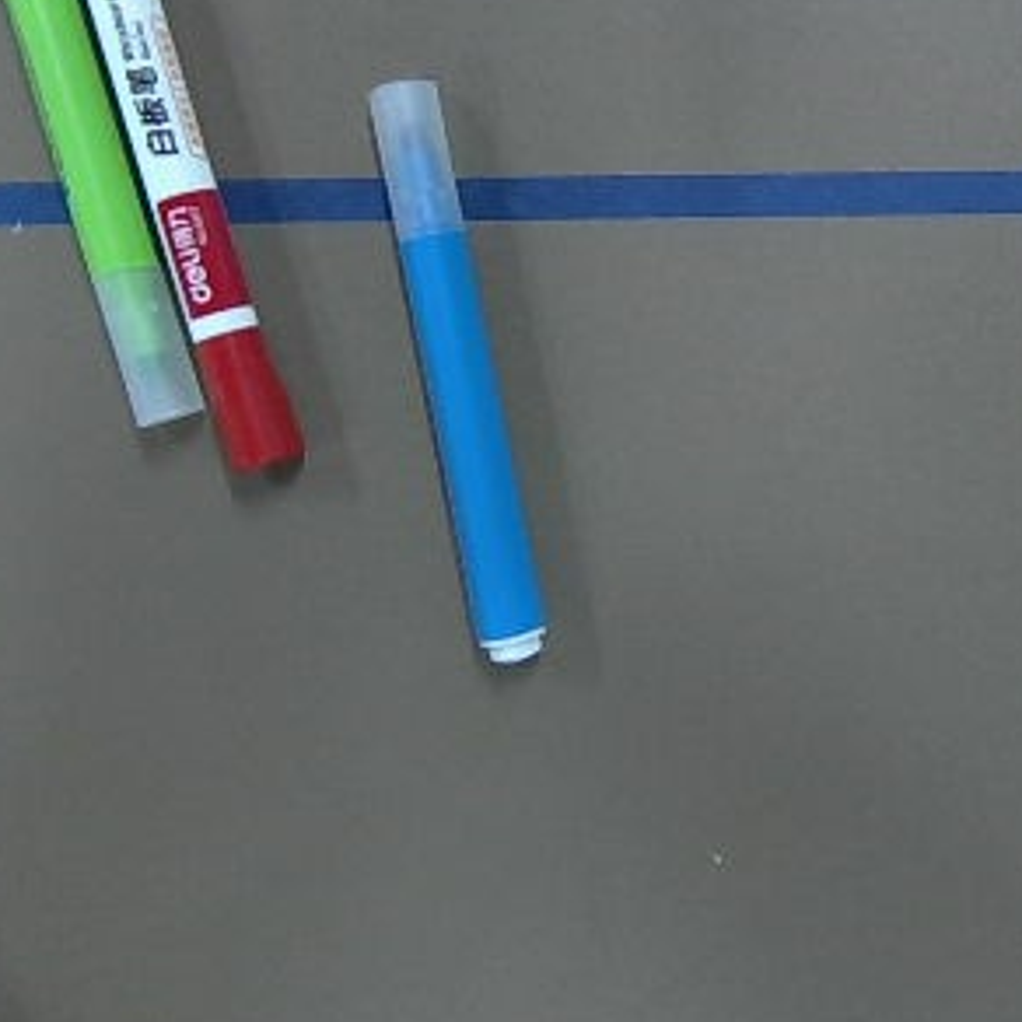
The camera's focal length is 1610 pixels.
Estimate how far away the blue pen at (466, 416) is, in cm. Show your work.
True size: about 13.3 cm
Opposite edges: (398, 82), (517, 661)
Size in the image = sqrt((517 - 398)^2 + (661 - 82)^2) = 591 px
Distance from the camera = focal length * true size / size in the image = 1610 * 13.3 / 591 = 36.2 cm
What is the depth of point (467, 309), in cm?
36.4
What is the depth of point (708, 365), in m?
0.374
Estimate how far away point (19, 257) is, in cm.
38.0
